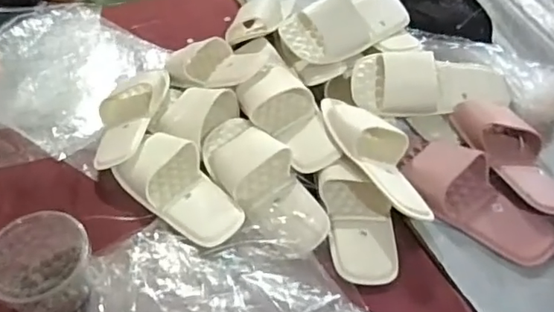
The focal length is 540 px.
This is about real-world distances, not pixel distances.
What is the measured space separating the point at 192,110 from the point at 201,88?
0.043 meters

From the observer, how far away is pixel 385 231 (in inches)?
27.10

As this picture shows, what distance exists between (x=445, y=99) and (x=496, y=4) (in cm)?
30.9

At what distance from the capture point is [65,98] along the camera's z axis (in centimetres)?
85.8

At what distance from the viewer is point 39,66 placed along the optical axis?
91.4cm

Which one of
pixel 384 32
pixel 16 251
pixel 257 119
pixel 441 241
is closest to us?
pixel 16 251

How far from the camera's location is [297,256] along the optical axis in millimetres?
650

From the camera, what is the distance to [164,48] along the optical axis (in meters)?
0.943

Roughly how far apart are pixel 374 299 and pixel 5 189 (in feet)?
1.676

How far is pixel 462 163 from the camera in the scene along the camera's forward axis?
70.7 centimetres

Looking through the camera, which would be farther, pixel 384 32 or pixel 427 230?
pixel 384 32

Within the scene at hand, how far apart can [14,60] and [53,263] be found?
47.6cm

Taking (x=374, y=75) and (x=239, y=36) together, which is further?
(x=239, y=36)

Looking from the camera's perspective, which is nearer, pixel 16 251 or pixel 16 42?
pixel 16 251

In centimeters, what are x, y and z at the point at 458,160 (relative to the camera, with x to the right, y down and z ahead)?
(22.8, 0.5, 71.1)

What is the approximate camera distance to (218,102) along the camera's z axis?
2.560 ft

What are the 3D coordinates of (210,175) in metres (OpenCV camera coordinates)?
(-0.093, 0.026, 0.743)

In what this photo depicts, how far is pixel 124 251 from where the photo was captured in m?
0.669

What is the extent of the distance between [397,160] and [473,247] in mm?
141

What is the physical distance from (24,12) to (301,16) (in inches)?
22.15

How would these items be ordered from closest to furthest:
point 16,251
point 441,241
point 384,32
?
point 16,251, point 441,241, point 384,32

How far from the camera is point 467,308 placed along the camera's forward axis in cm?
62.9

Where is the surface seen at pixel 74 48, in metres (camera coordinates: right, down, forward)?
(-0.370, -0.196, 0.947)
